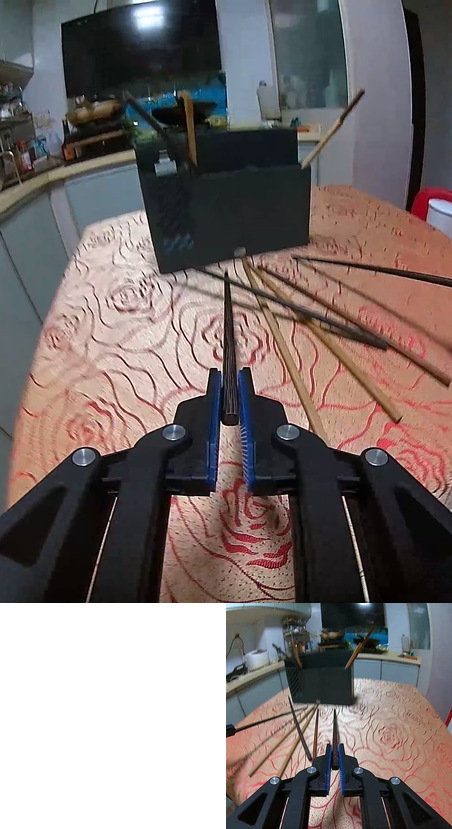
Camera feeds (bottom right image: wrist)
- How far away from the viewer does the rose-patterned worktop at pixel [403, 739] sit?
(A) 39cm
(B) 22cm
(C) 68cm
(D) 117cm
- (B)
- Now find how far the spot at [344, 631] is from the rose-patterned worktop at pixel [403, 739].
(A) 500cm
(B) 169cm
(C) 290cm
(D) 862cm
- (B)
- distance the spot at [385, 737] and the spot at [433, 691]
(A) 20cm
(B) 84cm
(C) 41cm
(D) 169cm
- (B)
